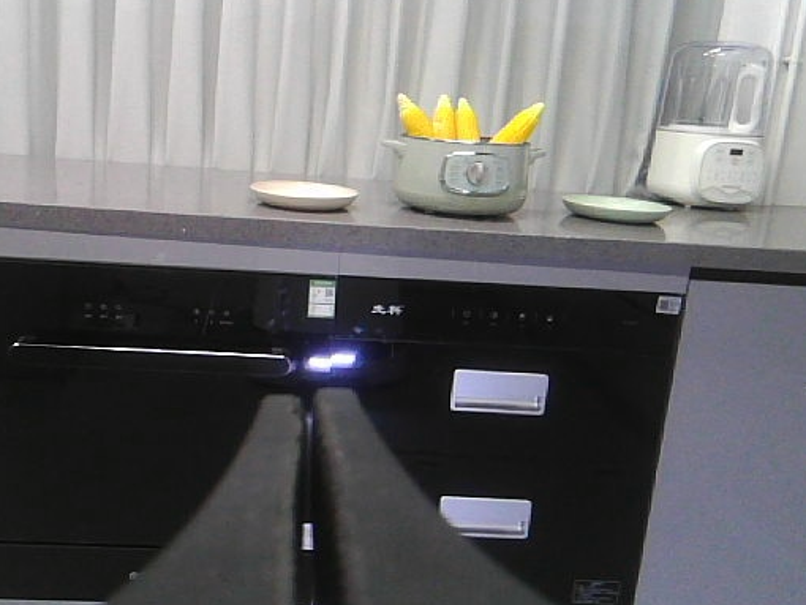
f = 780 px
Input: What's the end-to-end length of the white blender?
Output: 0.35 m
Input: What's the depth to the white blender?
Output: 1.73 m
Input: What's the length of the vector from the green plate to the green pot?
Output: 0.31 m
